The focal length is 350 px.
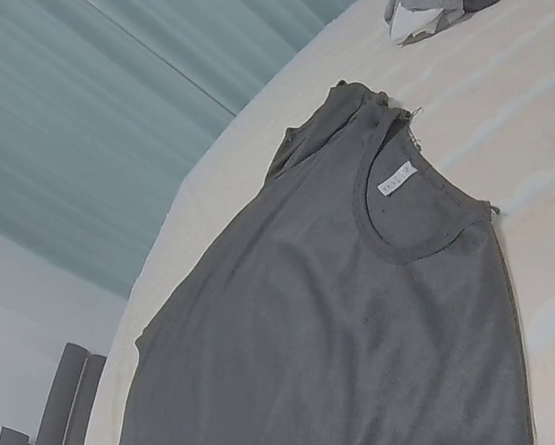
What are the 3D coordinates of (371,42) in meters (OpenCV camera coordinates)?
(0.143, -0.318, 0.584)

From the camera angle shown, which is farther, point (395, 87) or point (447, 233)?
point (395, 87)

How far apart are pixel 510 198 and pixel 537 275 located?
0.056 metres

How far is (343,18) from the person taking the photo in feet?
3.456

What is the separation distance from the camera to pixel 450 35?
0.358 meters

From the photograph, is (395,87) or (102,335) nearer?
(395,87)

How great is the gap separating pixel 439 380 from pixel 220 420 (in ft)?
0.718

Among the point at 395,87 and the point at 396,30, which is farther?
the point at 396,30

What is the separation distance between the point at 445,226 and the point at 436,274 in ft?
0.106

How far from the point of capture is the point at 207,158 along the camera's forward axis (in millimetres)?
1430

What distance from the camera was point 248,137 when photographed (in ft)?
3.025

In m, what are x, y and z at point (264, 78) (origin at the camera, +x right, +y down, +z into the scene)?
(-0.084, -0.654, 1.652)

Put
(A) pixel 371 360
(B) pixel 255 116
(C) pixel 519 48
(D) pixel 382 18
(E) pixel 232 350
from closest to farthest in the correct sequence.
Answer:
(A) pixel 371 360
(C) pixel 519 48
(E) pixel 232 350
(D) pixel 382 18
(B) pixel 255 116

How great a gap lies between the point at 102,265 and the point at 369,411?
2.666m

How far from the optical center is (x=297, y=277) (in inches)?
11.75

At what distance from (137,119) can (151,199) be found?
481mm

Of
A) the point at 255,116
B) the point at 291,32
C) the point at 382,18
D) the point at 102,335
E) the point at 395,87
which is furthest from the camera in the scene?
the point at 102,335

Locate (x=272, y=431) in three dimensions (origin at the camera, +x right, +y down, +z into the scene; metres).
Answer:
(-0.012, 0.138, 0.219)

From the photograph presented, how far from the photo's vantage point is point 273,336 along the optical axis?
0.281 m

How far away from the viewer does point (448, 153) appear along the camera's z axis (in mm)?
234

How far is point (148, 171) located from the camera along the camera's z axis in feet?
6.593

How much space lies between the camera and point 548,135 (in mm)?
166

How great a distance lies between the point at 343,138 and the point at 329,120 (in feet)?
0.224
